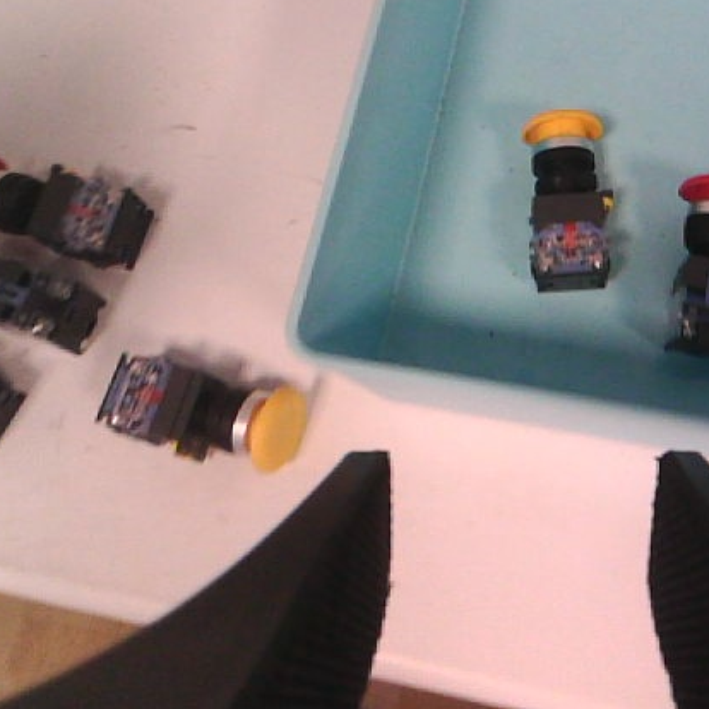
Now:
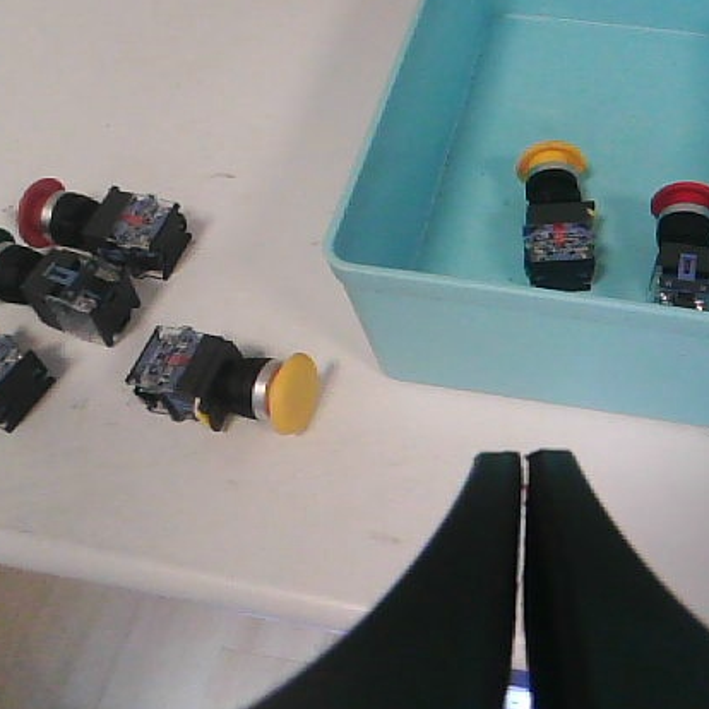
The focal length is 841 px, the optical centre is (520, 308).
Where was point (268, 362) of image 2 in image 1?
[248, 396]
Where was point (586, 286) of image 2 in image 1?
[601, 286]
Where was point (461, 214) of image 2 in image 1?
[459, 182]
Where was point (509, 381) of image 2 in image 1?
[510, 414]
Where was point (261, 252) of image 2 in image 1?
[233, 232]
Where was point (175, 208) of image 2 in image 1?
[128, 192]
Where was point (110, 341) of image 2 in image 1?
[78, 350]
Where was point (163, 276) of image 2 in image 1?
[127, 267]
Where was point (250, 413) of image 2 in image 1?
[231, 451]
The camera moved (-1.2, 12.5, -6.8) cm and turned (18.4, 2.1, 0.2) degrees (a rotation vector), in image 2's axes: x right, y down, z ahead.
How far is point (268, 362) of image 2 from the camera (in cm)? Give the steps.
Match in image 1: (248, 396)
Lens distortion: small
Corrected for the turn = (248, 396) rotated by (-18.4, -2.1, -0.2) degrees = (187, 694)
Parallax in y = 694 - 362 = 332 px
Pixels from centre = 694 - 308 = 386 px
Depth = (focal length * move down - pixels from centre * move ahead) / parallax = (841 * 12.5 - 386 * (-6.8)) / 332 = (10512.5 - (-2624.8)) / 332 = 13137.3 / 332 = 39.6 cm
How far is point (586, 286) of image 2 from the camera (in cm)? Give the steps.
Match in image 1: (601, 286)
Lens distortion: small
Corrected for the turn = (601, 286) rotated by (-18.4, -2.1, -0.2) degrees = (573, 563)
Parallax in y = 563 - 286 = 277 px
Pixels from centre = 563 - 308 = 255 px
Depth = (focal length * move down - pixels from centre * move ahead) / parallax = (841 * 12.5 - 255 * (-6.8)) / 277 = (10512.5 - (-1734)) / 277 = 12246.5 / 277 = 44.2 cm
